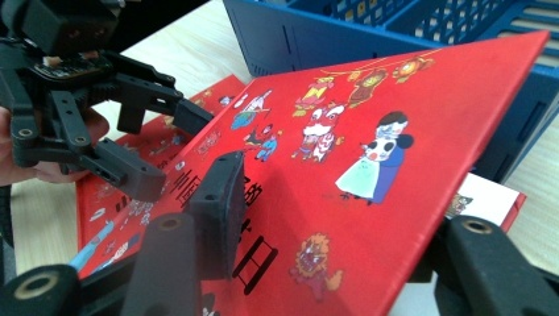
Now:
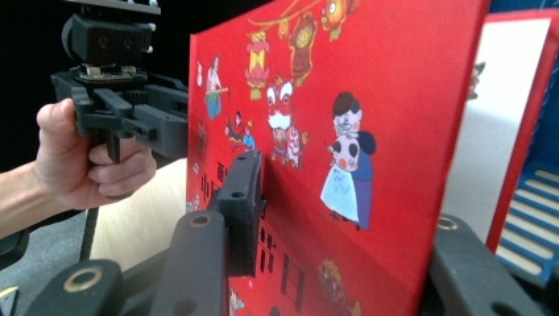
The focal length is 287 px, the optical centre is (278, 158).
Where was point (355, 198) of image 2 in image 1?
moved
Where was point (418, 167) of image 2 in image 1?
moved
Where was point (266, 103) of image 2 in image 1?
moved
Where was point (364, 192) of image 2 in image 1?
moved
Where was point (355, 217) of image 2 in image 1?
moved
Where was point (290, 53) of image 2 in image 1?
moved
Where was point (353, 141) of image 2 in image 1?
moved
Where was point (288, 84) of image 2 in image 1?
moved
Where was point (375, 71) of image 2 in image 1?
moved
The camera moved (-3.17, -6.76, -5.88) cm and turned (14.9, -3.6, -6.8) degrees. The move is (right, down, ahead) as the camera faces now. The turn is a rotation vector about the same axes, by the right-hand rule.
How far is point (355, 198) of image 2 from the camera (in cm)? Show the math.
Match in image 1: it moved, so can't triangulate
Estimated depth: about 7.1 cm
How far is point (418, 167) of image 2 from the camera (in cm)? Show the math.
Match in image 1: it moved, so can't triangulate
Estimated depth: about 5.7 cm
